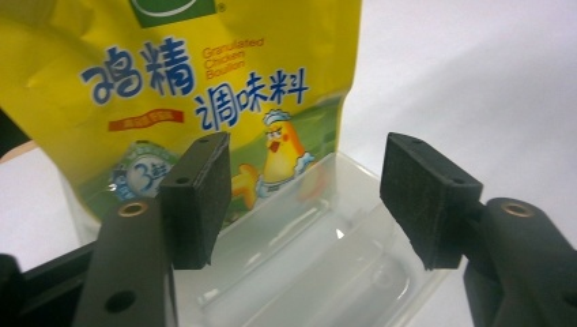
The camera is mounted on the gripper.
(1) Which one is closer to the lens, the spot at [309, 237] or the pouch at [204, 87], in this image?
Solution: That's the pouch at [204, 87].
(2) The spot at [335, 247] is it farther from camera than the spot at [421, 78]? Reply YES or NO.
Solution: NO
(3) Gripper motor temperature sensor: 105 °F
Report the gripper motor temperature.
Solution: 105 °F
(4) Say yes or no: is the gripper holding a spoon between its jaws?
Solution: No, it isn't.
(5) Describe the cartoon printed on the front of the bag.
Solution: It is a yellow cartoon chicken wearing a chef's hat.
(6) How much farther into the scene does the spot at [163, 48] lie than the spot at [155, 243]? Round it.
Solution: About 2 inches.
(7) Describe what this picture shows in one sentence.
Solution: A black two-jawed gripper is held over a clear plastic container, with a yellow and green bag of granulated chicken bouillon standing behind it on a white surface.
